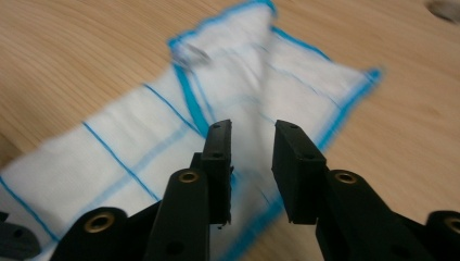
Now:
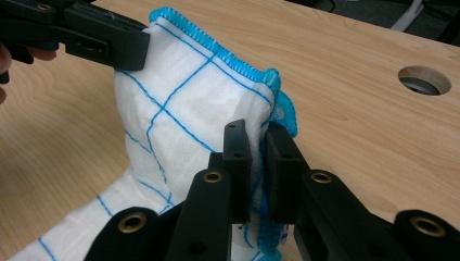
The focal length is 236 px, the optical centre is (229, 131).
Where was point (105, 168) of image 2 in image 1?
[125, 69]
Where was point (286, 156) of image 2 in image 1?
on the gripper
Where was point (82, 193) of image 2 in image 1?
[102, 91]
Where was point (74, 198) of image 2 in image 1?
[92, 96]
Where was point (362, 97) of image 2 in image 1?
[393, 21]
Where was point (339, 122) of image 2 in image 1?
[373, 40]
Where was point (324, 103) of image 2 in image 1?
[357, 24]
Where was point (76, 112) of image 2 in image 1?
[79, 15]
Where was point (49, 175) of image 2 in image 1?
[56, 74]
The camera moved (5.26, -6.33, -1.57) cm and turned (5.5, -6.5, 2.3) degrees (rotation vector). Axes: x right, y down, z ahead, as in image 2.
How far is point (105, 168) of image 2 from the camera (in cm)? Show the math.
Match in image 1: (125, 69)
Lens distortion: small
With the camera's turn undone = (125, 69) rotated by (-5.5, 6.5, -2.3) degrees = (155, 98)
Shift in y = 98 − 168 = -70 px
Pixels from centre = 98 − 131 = -33 px
Depth = (focal length × move down − pixels from centre × move ahead) / shift = (236 × (-6.33) − (-33) × (-1.57)) / (-70) = (-1493.88 − 51.81) / (-70) = -1545.69 / (-70) = 22.1 cm
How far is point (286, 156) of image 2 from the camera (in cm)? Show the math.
Match in image 1: it moves with the camera, so can't triangulate
Depth by eye ≈ 7.8 cm
